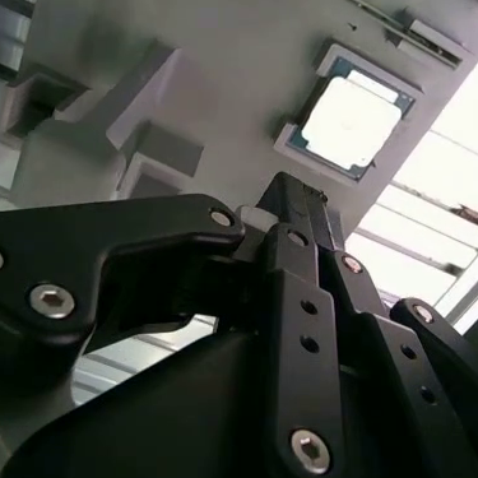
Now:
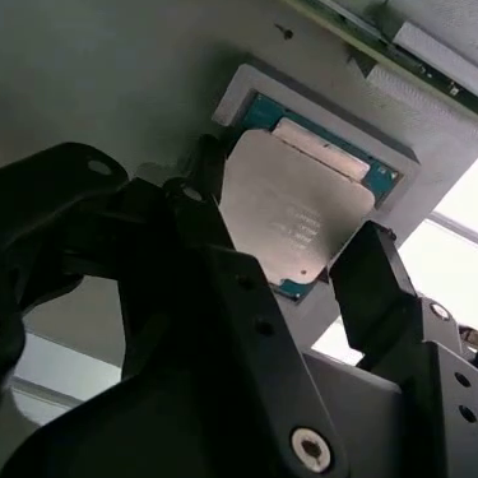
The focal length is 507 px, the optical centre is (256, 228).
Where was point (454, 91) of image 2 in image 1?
[440, 52]
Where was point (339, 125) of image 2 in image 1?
[382, 74]
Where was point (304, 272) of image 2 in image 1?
[363, 159]
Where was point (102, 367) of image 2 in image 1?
hidden
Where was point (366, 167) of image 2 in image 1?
[396, 95]
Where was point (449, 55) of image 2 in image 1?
[437, 34]
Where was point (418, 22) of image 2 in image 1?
[422, 19]
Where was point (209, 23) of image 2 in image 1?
[314, 23]
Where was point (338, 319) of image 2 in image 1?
[379, 199]
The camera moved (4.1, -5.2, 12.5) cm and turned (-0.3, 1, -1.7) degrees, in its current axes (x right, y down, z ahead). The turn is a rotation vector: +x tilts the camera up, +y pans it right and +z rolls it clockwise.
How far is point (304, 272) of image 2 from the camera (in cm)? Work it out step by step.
Match in image 1: (363, 159)
Lens distortion: small
Without the rotation = (363, 159) rotated by (0.3, -1, 1.7) degrees = (356, 160)
Parallax in y = 160 − 272 = -112 px
Pixels from centre = 160 − 228 = -68 px
Depth = (focal length × move down − pixels from centre × move ahead) ÷ parallax = (507 × (-5.2) − (-68) × 12.5) ÷ (-112) = (-2636.4 − (-850)) ÷ (-112) = -1786.4 ÷ (-112) = 16.0 cm
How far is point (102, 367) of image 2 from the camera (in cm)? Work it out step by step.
Match in image 1: hidden, so can't triangulate
Depth ≈ 21.2 cm
